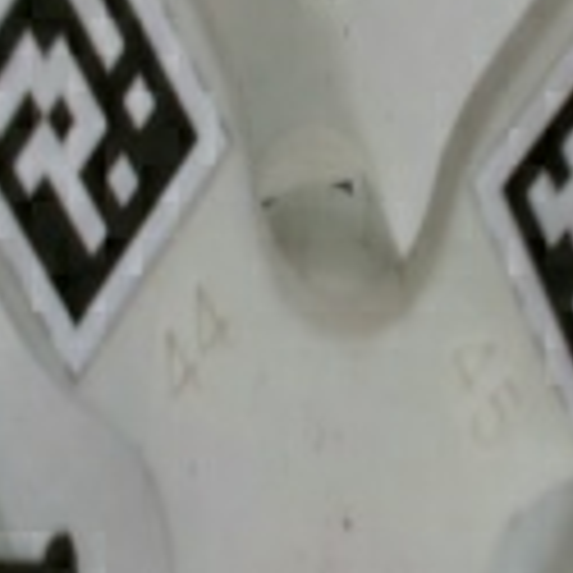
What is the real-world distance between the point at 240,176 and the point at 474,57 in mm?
122

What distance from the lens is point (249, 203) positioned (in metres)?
0.09

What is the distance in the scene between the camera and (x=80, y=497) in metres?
0.21

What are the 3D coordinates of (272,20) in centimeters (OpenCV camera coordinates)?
(-0.4, -3.9, 18.9)

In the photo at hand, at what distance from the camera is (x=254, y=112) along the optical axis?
0.632 ft

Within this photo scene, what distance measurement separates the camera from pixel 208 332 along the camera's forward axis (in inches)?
3.47

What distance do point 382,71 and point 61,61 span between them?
0.12 m

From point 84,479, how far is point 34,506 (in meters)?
0.01

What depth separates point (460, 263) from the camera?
8.7 centimetres

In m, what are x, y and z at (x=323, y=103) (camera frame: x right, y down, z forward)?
(0.010, -0.028, 0.193)

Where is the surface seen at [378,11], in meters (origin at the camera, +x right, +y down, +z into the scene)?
(0.024, -0.041, 0.189)

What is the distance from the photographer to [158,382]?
90 millimetres

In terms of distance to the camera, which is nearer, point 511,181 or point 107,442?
point 511,181

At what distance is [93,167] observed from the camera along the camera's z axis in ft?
0.28

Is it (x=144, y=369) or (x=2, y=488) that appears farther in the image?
(x=2, y=488)

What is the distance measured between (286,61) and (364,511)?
111 millimetres

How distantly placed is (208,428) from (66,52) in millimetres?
30

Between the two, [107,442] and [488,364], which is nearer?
[488,364]

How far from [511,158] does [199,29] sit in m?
0.04

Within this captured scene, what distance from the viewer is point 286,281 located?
88 millimetres

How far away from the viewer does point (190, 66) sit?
84 mm
